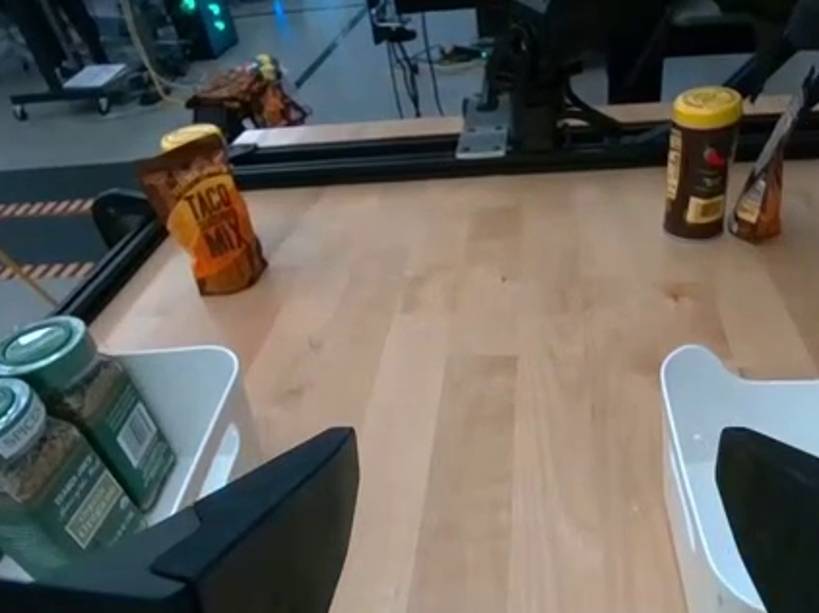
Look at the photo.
how far forward must the claw go to be level with the green-lidded jar at <32, 483>
1) 20.0 centimeters 2) 13.5 centimeters 3) 29.6 centimeters 4) 9.2 centimeters
2)
Distance and direction, both horizontal and vertical, from the gripper's aim to the green-lidded jar at <32, 483>?
1) right: 20.3 centimeters; down: 8.8 centimeters 2) left: 20.3 centimeters; up: 8.8 centimeters 3) right: 20.3 centimeters; up: 8.8 centimeters 4) left: 20.3 centimeters; down: 8.8 centimeters
4)
